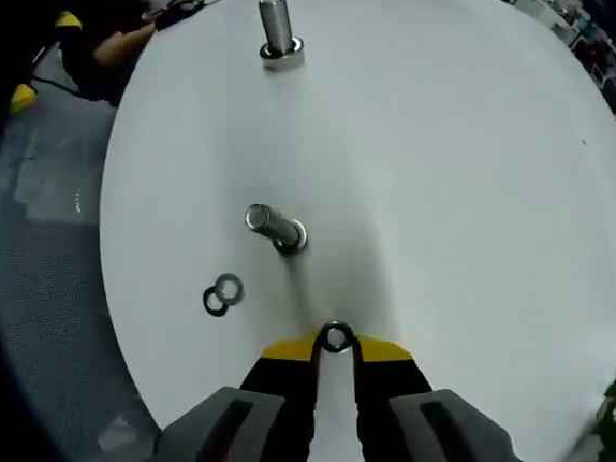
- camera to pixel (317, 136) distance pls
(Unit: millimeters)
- 138 mm
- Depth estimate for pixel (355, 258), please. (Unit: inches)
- 4.9 in
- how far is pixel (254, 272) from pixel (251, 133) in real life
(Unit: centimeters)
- 9.3 cm
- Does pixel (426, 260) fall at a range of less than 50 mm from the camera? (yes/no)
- no
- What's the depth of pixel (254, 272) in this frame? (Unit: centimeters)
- 13.0 cm
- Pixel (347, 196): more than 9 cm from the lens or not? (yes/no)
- yes
